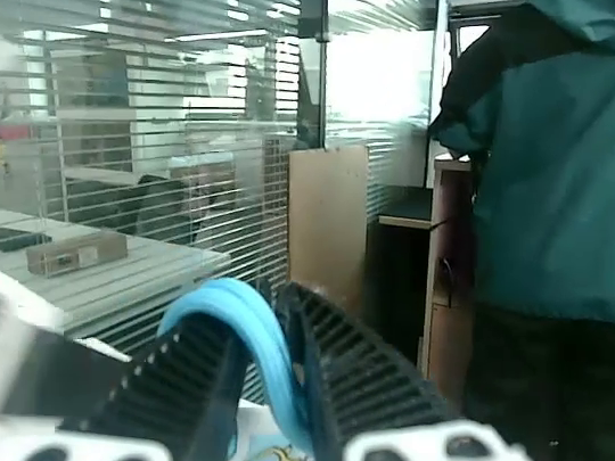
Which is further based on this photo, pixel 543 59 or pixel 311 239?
pixel 311 239

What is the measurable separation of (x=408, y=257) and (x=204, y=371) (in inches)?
66.83

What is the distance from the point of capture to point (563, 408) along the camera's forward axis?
0.987m

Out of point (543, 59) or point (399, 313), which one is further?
point (399, 313)

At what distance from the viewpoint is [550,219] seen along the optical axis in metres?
0.878

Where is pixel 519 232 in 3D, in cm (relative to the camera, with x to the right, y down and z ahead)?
(38.0, 0.4, 92.5)

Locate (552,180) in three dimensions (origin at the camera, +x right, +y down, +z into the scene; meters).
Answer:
(0.413, -0.085, 0.869)

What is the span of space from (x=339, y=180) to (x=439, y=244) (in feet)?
1.191

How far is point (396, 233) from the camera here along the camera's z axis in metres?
1.748

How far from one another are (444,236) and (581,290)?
382 mm

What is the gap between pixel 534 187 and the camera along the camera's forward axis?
0.895m

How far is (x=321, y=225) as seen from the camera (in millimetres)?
1384

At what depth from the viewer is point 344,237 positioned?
4.904ft

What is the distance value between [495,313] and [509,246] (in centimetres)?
14.0

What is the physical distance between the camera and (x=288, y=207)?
1.278 meters

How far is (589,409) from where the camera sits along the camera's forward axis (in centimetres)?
93.3

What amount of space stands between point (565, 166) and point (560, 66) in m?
0.164

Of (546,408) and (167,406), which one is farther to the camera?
(546,408)

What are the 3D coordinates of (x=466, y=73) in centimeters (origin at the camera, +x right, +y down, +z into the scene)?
(30.3, -30.0, 97.7)

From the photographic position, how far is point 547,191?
2.881 feet

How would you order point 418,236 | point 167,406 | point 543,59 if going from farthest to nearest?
point 418,236 > point 543,59 > point 167,406

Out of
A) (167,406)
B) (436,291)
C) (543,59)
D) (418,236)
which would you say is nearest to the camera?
(167,406)

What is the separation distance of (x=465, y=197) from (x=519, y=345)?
354mm
